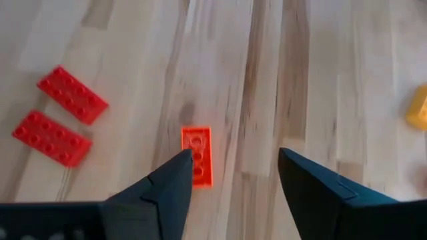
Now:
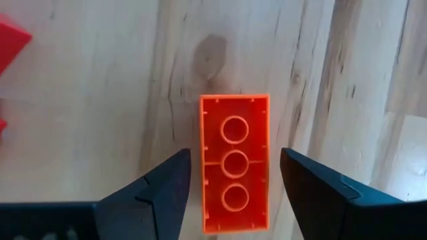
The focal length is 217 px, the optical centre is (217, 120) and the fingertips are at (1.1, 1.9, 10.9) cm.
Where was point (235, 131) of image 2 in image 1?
[197, 145]
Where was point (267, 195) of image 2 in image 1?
[211, 171]
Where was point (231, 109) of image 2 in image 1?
[195, 134]
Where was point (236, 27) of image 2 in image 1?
[199, 99]
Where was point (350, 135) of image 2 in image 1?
[256, 147]
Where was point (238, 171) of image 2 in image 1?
[198, 161]
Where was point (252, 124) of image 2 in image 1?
[204, 141]
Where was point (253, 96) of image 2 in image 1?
[203, 127]
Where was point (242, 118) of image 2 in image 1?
[200, 139]
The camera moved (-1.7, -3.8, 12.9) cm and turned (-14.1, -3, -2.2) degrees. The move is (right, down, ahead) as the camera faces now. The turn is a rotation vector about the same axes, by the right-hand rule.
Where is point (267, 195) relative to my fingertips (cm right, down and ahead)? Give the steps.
Same point in image 1: (211, 171)
Lens distortion: small
With the camera's turn undone = (211, 171) rotated by (14.1, 3, 2.2) degrees = (222, 117)
Disparity in y = 117 - 195 = -78 px
Pixels from centre = 117 - 120 = -3 px
Depth = (focal length * move down - pixels from centre * move ahead) / disparity = (217 * (-3.8) - (-3) * 12.9) / (-78) = (-824.6 - (-38.7)) / (-78) = -785.9 / (-78) = 10.1 cm
Right of the camera = (x - centre x) * depth / focal length = (267 - 217) * 10.1 / 217 = 2.3 cm
Down from the camera = (y - centre y) * depth / focal length = (195 - 120) * 10.1 / 217 = 3.5 cm
From the fingertips = (right, down, depth) - fingertips = (2.3, 3.5, 10.1) - (1.1, 1.9, 10.9) = (1.2, 1.6, -0.8) cm
If I closed now, would that point be between the fingertips? maybe
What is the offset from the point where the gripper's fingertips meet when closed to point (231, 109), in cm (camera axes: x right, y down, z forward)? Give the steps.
Same point in image 1: (195, 134)
Lens distortion: small
With the camera's turn undone = (195, 134) rotated by (14.1, 3, 2.2) degrees = (207, 80)
Disparity in y = 80 - 109 = -29 px
Pixels from centre = 80 - 120 = -40 px
Depth = (focal length * move down - pixels from centre * move ahead) / disparity = (217 * (-3.8) - (-40) * 12.9) / (-29) = (-824.6 - (-516)) / (-29) = -308.6 / (-29) = 10.6 cm
Right of the camera = (x - centre x) * depth / focal length = (231 - 217) * 10.6 / 217 = 0.7 cm
Down from the camera = (y - centre y) * depth / focal length = (109 - 120) * 10.6 / 217 = -0.5 cm
From the fingertips = (right, down, depth) - fingertips = (0.7, -0.5, 10.6) - (1.1, 1.9, 10.9) = (-0.4, -2.4, -0.3) cm
If I closed now, would that point be between the fingertips? no
